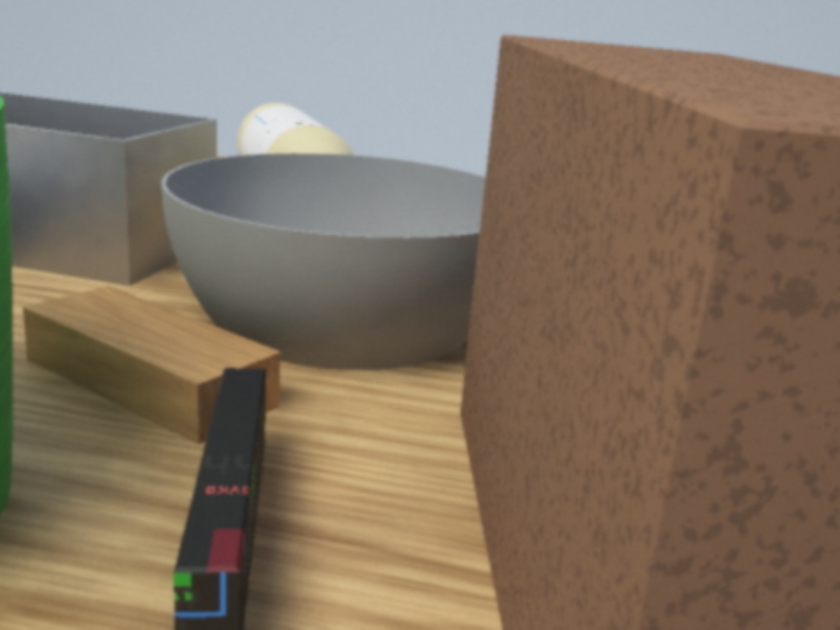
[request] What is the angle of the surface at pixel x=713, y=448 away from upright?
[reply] 0 degrees
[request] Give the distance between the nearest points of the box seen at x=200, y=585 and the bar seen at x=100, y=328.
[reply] 0.6 centimeters
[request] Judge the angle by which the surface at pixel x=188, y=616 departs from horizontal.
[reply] 90 degrees
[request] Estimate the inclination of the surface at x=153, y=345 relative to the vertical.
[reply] 90 degrees
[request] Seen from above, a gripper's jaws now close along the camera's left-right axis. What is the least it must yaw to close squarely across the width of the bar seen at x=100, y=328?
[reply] 56 degrees
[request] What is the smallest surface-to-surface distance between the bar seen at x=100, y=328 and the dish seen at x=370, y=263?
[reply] 1.3 centimeters
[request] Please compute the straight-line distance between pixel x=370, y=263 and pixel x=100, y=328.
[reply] 9.2 centimeters
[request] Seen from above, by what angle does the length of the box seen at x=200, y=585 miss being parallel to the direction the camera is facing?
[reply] 8 degrees
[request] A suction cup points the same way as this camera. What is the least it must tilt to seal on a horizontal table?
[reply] 70 degrees
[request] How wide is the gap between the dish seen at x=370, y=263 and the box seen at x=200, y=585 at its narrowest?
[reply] 4.5 centimeters
